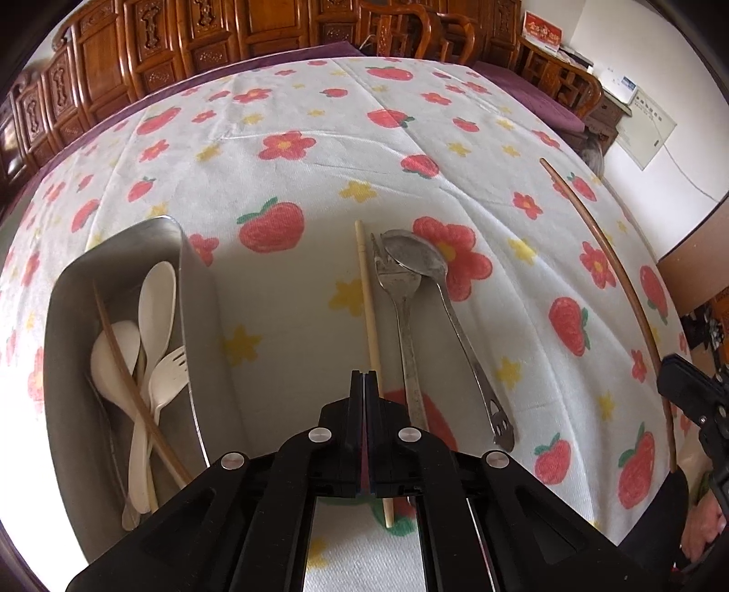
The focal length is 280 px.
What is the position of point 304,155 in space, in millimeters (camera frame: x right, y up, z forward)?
(-54, 140, 224)

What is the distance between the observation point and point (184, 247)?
117mm

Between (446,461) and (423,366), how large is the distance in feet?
0.299

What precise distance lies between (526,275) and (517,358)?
6.9 cm

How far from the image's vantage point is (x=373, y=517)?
121 millimetres

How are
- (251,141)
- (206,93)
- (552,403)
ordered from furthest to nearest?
(206,93), (251,141), (552,403)

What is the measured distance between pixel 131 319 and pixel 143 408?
0.075 metres

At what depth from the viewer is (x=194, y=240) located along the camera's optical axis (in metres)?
0.180

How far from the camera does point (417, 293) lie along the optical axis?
0.175 meters

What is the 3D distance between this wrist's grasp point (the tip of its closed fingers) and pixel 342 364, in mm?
27

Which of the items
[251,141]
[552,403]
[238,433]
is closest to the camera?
[238,433]

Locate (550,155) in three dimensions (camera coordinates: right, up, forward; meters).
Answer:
(0.263, 0.218, 0.285)

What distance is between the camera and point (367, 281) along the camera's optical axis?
0.574 feet

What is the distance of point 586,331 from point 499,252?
0.101 meters

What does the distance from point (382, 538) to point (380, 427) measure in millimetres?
92

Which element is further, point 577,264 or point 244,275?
point 577,264

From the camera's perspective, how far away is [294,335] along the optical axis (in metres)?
0.158

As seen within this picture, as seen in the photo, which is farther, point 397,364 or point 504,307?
point 504,307

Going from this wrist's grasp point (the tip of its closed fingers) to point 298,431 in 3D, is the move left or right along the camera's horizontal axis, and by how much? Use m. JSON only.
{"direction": "left", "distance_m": 0.035}

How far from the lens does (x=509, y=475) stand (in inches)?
2.28

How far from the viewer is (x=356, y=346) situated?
15.9 centimetres

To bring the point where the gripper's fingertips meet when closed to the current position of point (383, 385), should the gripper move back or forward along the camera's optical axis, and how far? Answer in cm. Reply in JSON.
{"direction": "forward", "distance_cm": 2.1}

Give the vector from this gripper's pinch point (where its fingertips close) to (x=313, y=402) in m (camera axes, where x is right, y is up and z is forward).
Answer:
(-0.027, -0.015, 0.014)

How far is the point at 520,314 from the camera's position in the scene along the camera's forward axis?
0.176m

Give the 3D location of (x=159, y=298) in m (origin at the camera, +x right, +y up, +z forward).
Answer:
(-0.129, 0.007, 0.143)

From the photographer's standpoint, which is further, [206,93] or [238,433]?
[206,93]

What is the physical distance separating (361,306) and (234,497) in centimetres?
13.0
